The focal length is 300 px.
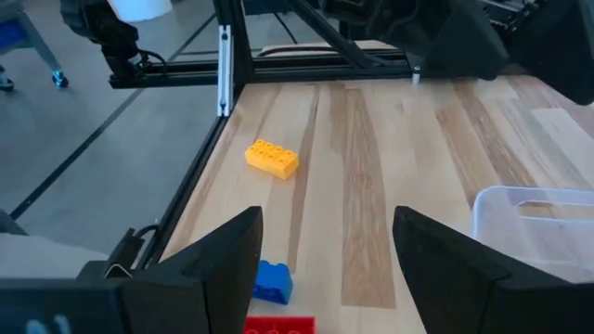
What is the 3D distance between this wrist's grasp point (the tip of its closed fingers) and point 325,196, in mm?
239

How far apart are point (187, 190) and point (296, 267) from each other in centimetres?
17.6

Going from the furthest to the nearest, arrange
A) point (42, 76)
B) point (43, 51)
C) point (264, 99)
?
point (42, 76) → point (43, 51) → point (264, 99)

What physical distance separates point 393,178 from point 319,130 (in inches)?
5.31

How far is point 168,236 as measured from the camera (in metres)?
0.33

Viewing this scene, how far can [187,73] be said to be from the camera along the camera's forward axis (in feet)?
1.97

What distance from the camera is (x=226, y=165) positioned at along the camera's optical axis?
1.323ft

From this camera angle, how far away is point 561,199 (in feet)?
0.74

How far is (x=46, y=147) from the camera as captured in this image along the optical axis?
2024mm

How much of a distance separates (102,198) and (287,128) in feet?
5.15

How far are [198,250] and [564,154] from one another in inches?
17.75

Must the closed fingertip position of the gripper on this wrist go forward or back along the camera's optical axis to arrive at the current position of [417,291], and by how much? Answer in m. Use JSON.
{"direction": "back", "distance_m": 0.021}

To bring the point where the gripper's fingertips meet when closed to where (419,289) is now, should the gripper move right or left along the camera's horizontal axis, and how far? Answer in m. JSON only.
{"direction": "right", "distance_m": 0.024}

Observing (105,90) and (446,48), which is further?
(105,90)

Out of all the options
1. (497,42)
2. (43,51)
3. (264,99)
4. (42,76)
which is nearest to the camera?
(497,42)

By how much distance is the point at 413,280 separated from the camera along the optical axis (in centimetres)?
9.0

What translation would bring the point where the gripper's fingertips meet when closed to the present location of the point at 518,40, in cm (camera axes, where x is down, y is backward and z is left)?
(-9.8, -7.8, -12.7)

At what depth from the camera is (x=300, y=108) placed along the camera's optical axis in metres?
0.49

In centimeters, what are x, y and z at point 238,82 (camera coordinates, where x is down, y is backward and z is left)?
(-15.7, -55.4, 11.4)

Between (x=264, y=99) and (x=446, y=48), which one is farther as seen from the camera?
(x=264, y=99)

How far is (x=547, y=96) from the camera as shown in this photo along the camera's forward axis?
447 mm

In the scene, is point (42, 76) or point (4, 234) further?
point (42, 76)

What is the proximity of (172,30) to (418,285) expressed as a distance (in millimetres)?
4053

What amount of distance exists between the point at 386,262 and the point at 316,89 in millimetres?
338

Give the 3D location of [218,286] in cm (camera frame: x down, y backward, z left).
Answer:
(2.5, -6.3, 1.7)

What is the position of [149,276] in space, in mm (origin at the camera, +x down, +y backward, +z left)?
(21, -58, 29)

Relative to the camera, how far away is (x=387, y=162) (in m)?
0.38
